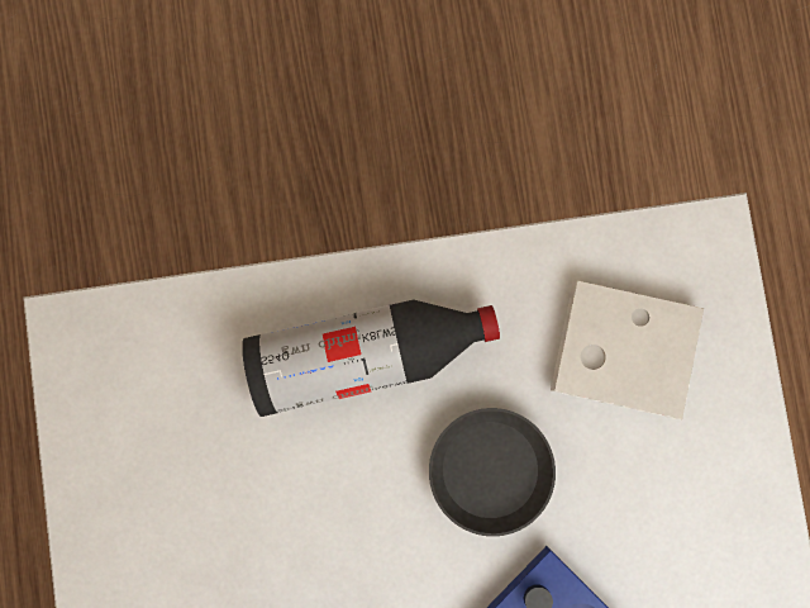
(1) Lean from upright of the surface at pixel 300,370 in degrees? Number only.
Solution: 81
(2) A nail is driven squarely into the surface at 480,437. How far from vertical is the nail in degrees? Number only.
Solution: 0
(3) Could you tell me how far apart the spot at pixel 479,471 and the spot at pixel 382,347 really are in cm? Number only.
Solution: 14.9
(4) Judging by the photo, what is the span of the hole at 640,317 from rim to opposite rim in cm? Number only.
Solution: 1.6
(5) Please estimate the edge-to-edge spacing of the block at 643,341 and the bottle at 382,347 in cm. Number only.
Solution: 5.7
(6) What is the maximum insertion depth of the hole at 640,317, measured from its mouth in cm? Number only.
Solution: 0.6
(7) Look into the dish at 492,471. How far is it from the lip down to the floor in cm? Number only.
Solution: 2.1
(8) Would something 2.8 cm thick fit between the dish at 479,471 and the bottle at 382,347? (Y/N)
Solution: Y
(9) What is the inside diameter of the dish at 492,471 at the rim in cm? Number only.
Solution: 10.4
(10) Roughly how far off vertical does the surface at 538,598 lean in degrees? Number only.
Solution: 90
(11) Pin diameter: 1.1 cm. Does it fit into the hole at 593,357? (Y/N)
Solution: Y
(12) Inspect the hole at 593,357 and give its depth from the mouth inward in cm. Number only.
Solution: 0.7
